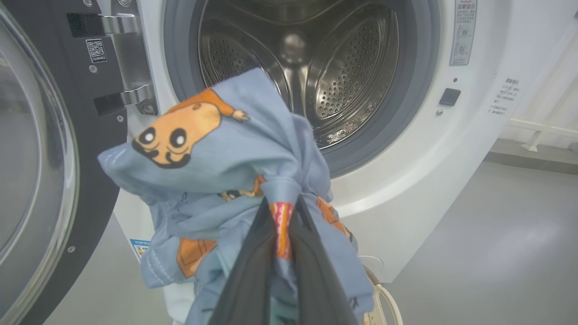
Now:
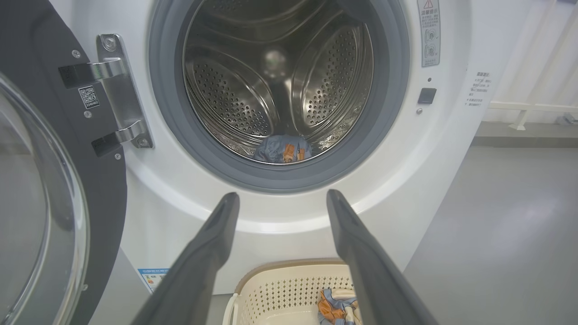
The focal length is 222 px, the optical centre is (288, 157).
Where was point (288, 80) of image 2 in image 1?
[304, 67]
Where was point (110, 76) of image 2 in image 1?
[121, 32]
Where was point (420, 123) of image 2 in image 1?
[438, 125]
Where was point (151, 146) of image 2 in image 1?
[156, 114]
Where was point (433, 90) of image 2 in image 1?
[457, 92]
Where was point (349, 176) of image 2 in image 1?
[355, 172]
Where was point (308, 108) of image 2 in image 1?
[321, 99]
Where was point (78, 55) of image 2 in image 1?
[90, 3]
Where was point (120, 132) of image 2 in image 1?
[126, 94]
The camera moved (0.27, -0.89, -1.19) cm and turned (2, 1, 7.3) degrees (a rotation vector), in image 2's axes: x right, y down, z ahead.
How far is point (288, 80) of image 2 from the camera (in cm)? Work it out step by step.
Same point in image 1: (304, 67)
Lens distortion: small
With the camera's turn undone = (304, 67) rotated by (-2, -1, -7.3) degrees = (289, 75)
Shift in y = 75 - 80 = -5 px, too small to triangulate
Depth ≈ 54.8 cm
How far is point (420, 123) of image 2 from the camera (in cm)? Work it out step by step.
Same point in image 1: (438, 125)
Lens distortion: small
With the camera's turn undone = (438, 125) rotated by (-2, -1, -7.3) degrees = (427, 115)
Shift in y = 115 - 123 = -8 px, too small to triangulate
Depth ≈ 31.0 cm
